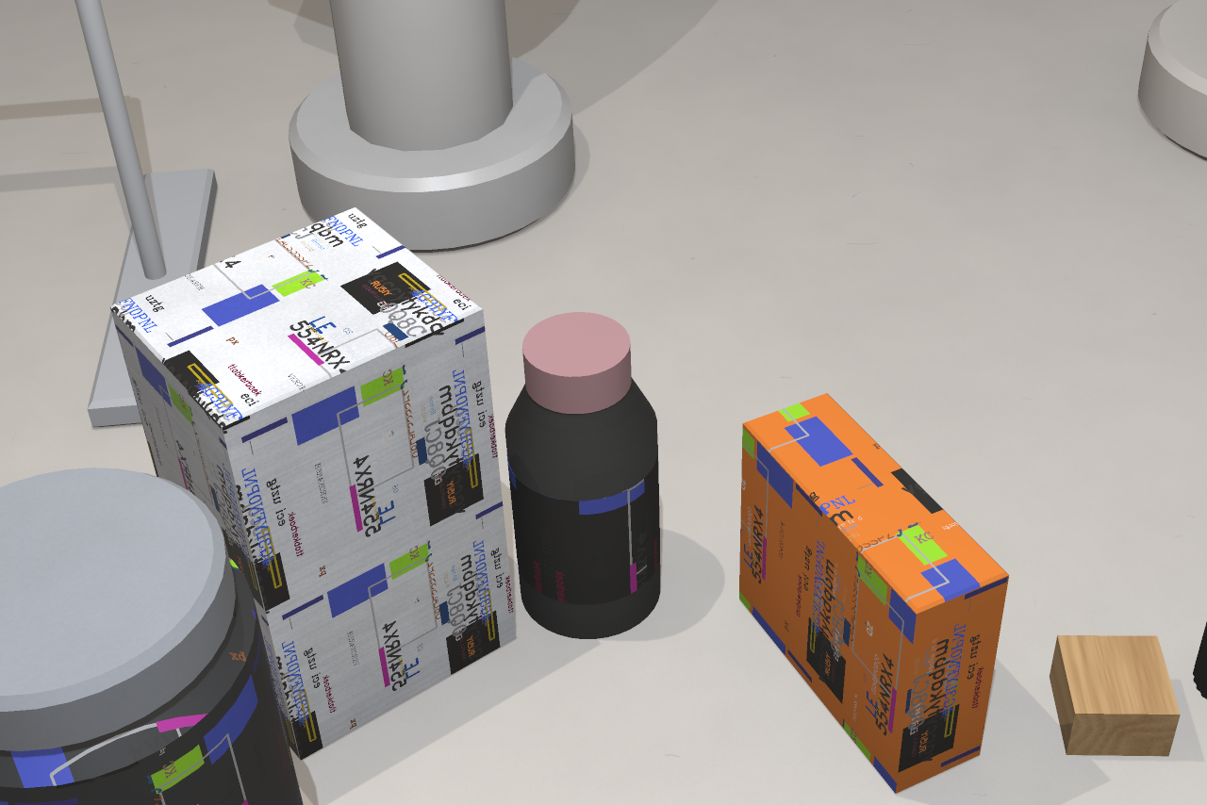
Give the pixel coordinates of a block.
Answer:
(1113, 696)

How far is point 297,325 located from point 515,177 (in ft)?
0.82

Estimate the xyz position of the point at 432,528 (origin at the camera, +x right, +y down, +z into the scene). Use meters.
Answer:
(-0.047, 0.035, 0.454)

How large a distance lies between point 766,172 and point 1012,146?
0.11 meters

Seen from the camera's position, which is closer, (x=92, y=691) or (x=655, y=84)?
(x=92, y=691)

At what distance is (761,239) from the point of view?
2.194 ft

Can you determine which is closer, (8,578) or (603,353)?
(8,578)

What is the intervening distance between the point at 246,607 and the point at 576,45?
52.0cm

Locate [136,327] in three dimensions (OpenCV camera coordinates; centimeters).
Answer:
(-11.9, -1.9, 42.3)

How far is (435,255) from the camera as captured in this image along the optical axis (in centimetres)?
66.8

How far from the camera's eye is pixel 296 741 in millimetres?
463

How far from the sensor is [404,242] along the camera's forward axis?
66.3cm

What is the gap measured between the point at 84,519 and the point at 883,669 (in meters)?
0.21

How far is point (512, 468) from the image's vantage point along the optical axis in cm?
47.5

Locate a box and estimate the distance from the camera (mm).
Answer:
(335, 460), 419 mm

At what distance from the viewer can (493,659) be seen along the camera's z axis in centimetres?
49.7

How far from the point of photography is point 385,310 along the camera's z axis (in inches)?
16.73

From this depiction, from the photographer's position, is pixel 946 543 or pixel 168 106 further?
pixel 168 106

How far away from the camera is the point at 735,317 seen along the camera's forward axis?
62.8cm
